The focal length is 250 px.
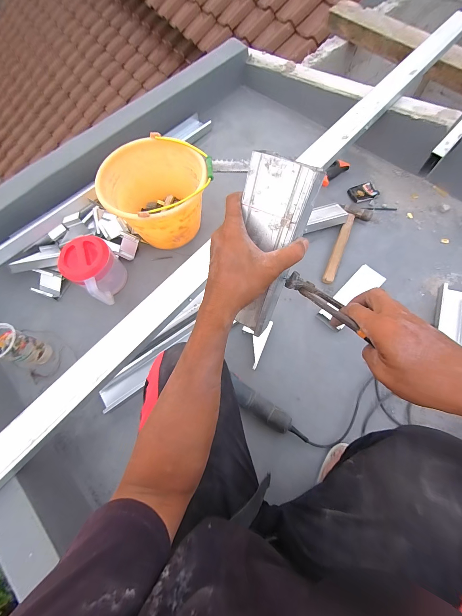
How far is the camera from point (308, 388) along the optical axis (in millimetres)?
672

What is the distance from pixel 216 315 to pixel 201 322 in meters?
0.021

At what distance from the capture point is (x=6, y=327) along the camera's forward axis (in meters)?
0.627

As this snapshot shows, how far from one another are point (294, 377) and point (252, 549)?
0.437 meters

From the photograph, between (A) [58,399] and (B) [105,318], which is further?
(B) [105,318]

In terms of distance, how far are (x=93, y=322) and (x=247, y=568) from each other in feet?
2.307

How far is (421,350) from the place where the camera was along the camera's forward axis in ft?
0.741

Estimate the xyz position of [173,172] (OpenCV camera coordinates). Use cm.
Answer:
(-19.3, -45.7, 84.1)

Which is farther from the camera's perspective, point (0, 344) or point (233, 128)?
point (233, 128)

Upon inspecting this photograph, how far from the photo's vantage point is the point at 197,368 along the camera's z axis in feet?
0.943

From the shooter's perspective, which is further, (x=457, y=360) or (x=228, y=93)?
(x=228, y=93)

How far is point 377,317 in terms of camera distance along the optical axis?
260 millimetres

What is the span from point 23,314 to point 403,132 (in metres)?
1.387

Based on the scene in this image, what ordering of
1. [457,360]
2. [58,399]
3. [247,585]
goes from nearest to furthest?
[457,360] → [247,585] → [58,399]

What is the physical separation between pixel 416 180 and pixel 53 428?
1.303 meters

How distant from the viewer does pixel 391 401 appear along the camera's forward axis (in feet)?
2.165

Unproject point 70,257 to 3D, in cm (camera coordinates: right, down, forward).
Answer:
(-43.4, -13.7, 67.5)

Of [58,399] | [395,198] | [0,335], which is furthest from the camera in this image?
[395,198]

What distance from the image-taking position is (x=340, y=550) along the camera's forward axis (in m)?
0.265

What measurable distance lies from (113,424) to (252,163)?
0.709 metres

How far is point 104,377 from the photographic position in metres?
0.547

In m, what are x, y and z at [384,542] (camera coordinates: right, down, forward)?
(0.151, 0.230, 0.245)

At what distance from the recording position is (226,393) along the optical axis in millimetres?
381
